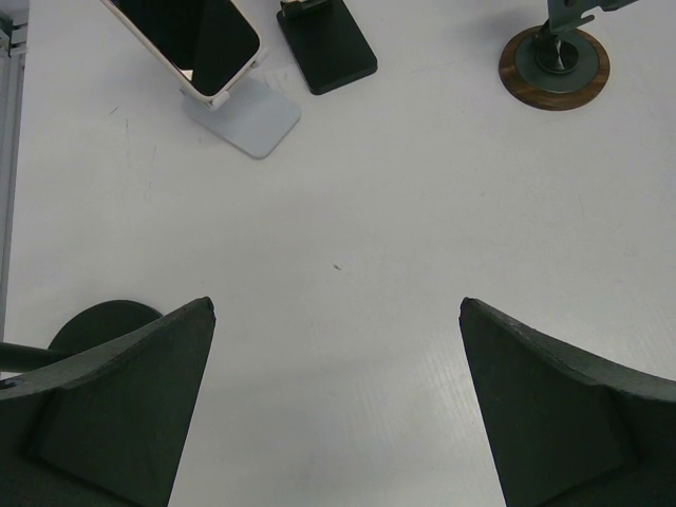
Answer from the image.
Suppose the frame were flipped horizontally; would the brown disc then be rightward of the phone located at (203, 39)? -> no
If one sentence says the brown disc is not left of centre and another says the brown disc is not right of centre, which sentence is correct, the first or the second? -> the first
